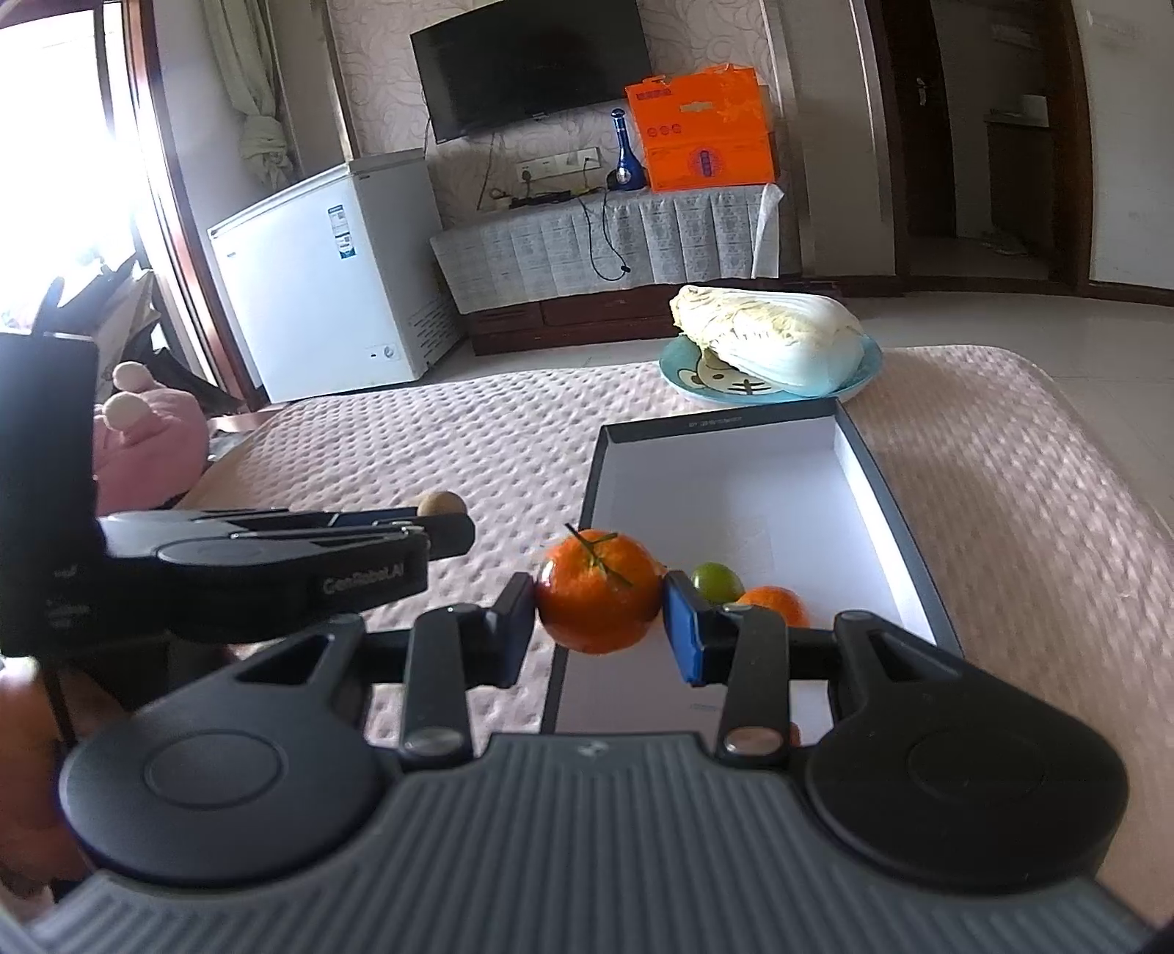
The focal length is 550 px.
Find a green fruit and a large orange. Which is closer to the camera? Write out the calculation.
Green fruit: at (715, 581), depth ≈ 26.8 cm
Large orange: at (596, 591), depth ≈ 12.9 cm
Compare the depths: 12.9 < 26.8
Closer: large orange
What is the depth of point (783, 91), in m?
1.592
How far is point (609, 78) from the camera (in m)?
1.682
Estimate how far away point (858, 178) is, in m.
1.699
